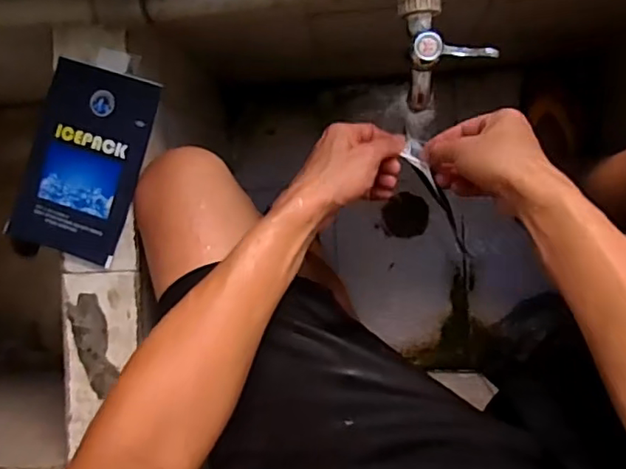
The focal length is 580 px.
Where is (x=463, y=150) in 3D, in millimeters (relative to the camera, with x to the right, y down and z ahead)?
(120, -69, 472)

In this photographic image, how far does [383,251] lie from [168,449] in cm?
62.0

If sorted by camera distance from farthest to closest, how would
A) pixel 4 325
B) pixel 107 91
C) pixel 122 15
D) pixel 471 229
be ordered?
pixel 4 325 > pixel 471 229 > pixel 107 91 > pixel 122 15

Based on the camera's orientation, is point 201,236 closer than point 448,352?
Yes

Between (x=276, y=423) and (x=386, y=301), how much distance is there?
520 mm

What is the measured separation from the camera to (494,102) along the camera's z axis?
3.001ft

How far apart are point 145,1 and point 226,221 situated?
21.3 centimetres

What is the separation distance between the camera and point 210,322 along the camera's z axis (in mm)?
403

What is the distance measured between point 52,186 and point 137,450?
33.4 centimetres

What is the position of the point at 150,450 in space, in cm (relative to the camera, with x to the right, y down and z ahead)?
(-9.7, 12.8, 34.8)

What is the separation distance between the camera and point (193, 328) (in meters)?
0.40

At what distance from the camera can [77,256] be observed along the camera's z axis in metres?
0.58

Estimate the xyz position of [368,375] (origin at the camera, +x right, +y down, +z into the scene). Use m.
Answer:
(0.045, 0.116, 0.492)

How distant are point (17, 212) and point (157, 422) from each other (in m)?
0.34

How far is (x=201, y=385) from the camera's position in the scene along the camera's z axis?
1.255ft

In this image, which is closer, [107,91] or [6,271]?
[107,91]

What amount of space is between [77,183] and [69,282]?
0.328 feet

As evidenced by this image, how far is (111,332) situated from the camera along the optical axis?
1.903ft

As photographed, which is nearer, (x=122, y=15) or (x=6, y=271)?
(x=122, y=15)

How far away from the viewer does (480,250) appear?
91.4 cm

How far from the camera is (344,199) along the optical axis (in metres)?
0.48

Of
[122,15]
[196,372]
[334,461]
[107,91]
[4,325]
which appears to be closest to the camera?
[196,372]

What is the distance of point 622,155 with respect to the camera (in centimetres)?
58.9
